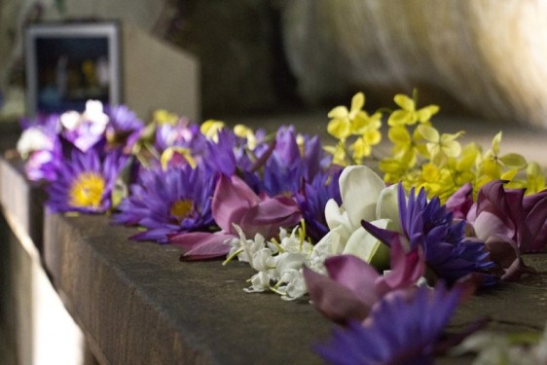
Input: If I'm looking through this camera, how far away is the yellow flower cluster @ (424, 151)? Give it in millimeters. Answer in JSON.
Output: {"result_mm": 1488}
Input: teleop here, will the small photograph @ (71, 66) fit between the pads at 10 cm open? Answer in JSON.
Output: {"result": false}
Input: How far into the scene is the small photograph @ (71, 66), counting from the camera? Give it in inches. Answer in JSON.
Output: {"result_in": 121.6}
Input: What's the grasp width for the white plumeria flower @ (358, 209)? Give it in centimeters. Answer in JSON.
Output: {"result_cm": 6.8}
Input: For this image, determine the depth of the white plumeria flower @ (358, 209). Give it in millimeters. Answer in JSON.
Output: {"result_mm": 1228}
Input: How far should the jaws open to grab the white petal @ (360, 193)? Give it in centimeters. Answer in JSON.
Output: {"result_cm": 3.5}
